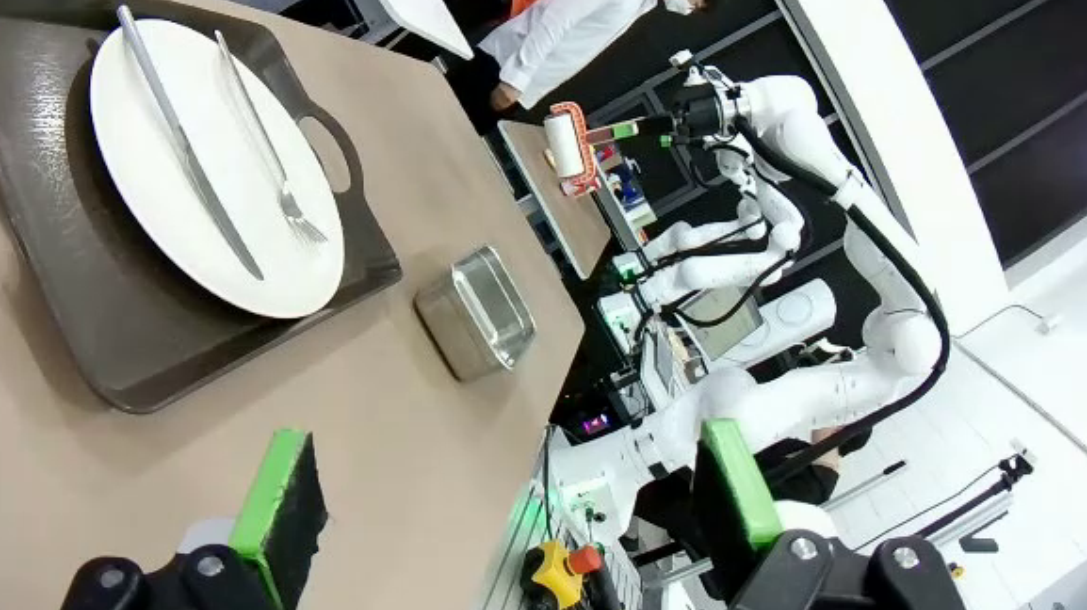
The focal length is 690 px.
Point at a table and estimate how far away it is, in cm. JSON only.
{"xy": [8, 449], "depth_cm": 24.0}
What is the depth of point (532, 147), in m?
2.498
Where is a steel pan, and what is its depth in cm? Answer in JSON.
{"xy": [475, 311], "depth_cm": 70.8}
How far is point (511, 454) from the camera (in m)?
0.719
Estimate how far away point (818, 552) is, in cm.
9.5
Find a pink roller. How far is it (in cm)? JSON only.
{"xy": [567, 151], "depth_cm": 111.0}
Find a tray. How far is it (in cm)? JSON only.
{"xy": [40, 177], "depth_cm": 32.4}
